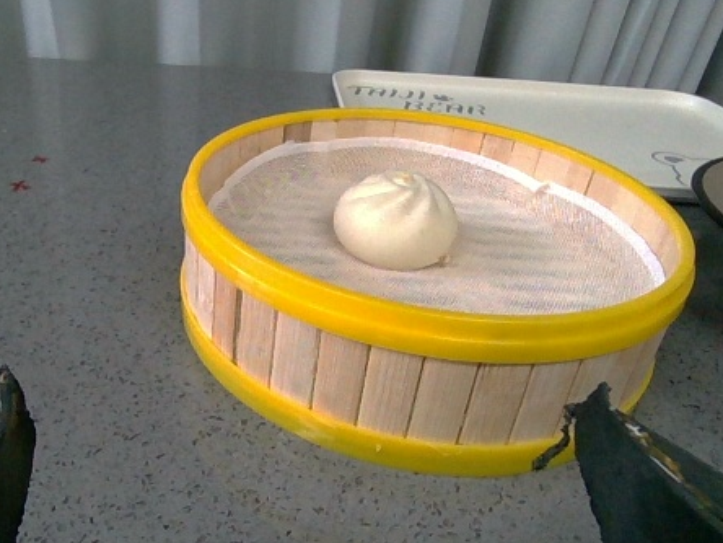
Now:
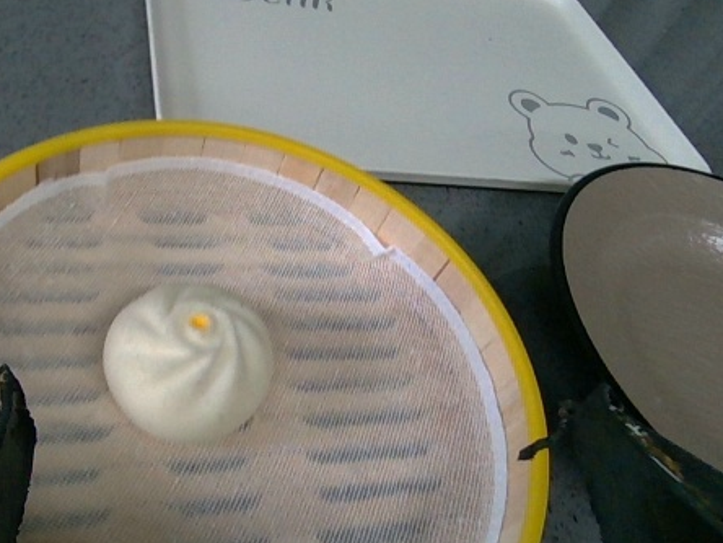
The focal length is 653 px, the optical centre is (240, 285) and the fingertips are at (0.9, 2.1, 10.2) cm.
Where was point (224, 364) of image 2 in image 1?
[422, 197]
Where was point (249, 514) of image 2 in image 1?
[448, 304]
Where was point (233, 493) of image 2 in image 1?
[434, 294]
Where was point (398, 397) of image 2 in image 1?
[565, 265]
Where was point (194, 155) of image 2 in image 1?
[388, 136]
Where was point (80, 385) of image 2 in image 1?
[316, 242]
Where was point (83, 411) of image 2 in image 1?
[320, 252]
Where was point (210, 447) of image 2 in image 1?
[414, 273]
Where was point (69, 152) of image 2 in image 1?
[304, 122]
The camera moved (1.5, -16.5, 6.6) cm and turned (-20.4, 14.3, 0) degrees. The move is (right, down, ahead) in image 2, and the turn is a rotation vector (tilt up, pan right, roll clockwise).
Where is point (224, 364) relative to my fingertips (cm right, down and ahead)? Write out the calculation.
Match in image 1: (422, 197)
Lens distortion: small
With the camera's turn undone = (422, 197) rotated by (20.4, -14.3, 0) degrees = (264, -55)
Disparity in y = -55 − 364 = -419 px
Pixels from centre = -55 − 285 = -340 px
Depth = (focal length × move down − pixels from centre × move ahead) / disparity = (653 × (-16.5) − (-340) × 6.6) / (-419) = (-10774.5 − (-2244)) / (-419) = -8530.5 / (-419) = 20.4 cm
Right of the camera = (x − centre x) × depth / focal length = (224 − 240) × 20.4 / 653 = -0.5 cm
Down from the camera = (y − centre y) × depth / focal length = (364 − 285) × 20.4 / 653 = 2.5 cm
Offset = (right, down, depth) − fingertips = (-0.5, 2.5, 20.4) − (0.9, 2.1, 10.2) = (-1.4, 0.4, 10.2) cm
Would closing now pinch that exact spot? no
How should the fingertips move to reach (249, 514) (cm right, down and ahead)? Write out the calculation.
Match in image 1: (448, 304)
Lens distortion: small
With the camera's turn undone = (448, 304) rotated by (20.4, -14.3, 0) degrees = (283, 67)
Disparity in y = 67 − 514 = -447 px
Pixels from centre = 67 − 285 = -218 px
Depth = (focal length × move down − pixels from centre × move ahead) / disparity = (653 × (-16.5) − (-218) × 6.6) / (-447) = (-10774.5 − (-1438.8)) / (-447) = -9335.7 / (-447) = 20.9 cm
Right of the camera = (x − centre x) × depth / focal length = (249 − 240) × 20.9 / 653 = 0.3 cm
Down from the camera = (y − centre y) × depth / focal length = (514 − 285) × 20.9 / 653 = 7.3 cm
Offset = (right, down, depth) − fingertips = (0.3, 7.3, 20.9) − (0.9, 2.1, 10.2) = (-0.6, 5.2, 10.7) cm
Would closing now pinch that exact spot? no
